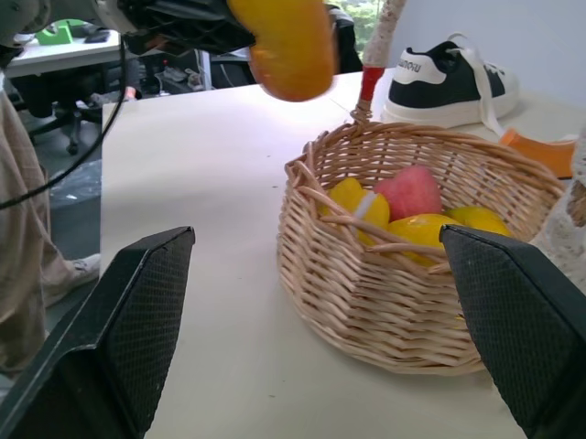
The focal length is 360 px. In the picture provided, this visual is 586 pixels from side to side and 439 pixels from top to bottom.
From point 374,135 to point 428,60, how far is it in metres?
0.25

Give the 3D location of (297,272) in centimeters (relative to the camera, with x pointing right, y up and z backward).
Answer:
(0.6, -3.6, -24.8)

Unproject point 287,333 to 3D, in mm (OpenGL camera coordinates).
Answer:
(-1, -82, -260)

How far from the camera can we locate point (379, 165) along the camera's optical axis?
344mm

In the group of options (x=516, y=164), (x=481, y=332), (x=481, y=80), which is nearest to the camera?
(x=481, y=332)

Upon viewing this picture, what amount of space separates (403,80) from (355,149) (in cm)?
24.7

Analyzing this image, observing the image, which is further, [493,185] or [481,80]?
[481,80]

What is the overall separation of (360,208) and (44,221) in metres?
0.93

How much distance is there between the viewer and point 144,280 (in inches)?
2.67

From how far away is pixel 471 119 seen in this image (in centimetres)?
57.0

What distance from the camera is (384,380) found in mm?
228

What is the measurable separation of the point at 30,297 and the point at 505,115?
1.06 meters

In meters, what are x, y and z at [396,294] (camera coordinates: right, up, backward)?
(0.060, -0.042, -0.199)

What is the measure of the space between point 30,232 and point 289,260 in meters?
0.83

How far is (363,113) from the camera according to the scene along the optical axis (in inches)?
12.28

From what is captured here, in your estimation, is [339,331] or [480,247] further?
[339,331]

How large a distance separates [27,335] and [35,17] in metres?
0.84

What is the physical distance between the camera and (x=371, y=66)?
27.0 cm

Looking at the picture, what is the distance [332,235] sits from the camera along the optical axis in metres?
0.20

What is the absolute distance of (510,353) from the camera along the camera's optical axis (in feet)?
0.23

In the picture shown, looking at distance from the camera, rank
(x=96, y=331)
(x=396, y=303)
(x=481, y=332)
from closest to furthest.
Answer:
1. (x=96, y=331)
2. (x=481, y=332)
3. (x=396, y=303)

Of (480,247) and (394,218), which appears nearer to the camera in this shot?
(480,247)

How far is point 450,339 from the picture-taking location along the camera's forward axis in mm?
211
